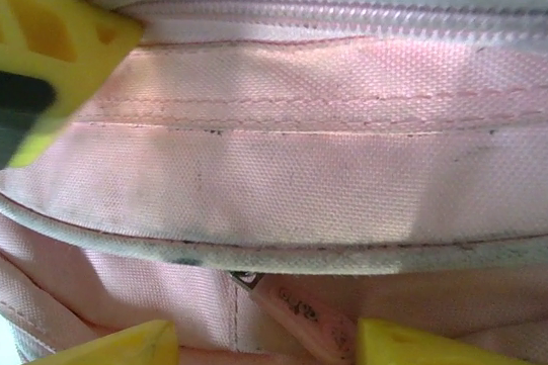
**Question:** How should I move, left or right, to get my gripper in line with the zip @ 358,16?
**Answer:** Easy: right.

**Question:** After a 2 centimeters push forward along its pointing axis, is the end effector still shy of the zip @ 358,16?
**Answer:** nope

